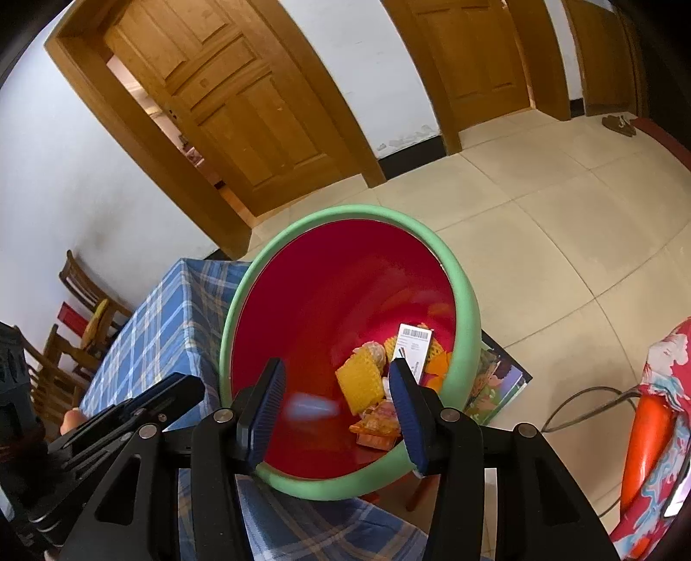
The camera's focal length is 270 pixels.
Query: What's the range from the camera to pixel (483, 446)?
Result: 2.5 inches
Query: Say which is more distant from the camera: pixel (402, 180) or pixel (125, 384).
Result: Pixel (402, 180)
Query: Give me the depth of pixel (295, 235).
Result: 10.6 inches
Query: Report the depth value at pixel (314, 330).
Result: 14.0 inches
